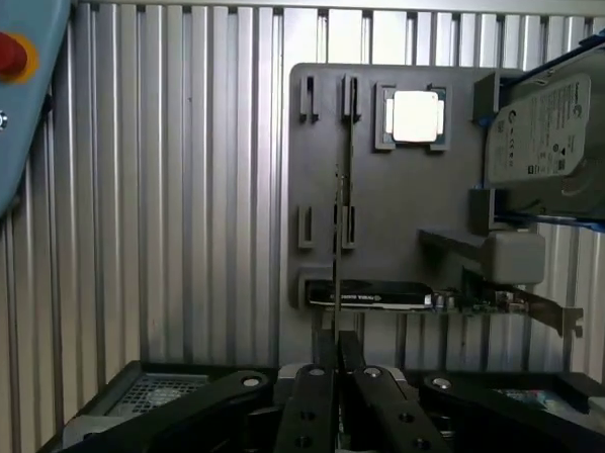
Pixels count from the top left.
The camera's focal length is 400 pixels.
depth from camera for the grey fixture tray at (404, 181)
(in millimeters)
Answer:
350 mm
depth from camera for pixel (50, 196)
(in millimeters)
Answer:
353 mm
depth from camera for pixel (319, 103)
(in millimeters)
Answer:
343 mm
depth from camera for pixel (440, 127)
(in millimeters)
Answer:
337 mm
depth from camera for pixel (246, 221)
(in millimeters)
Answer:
360 mm
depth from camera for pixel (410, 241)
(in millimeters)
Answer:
354 mm
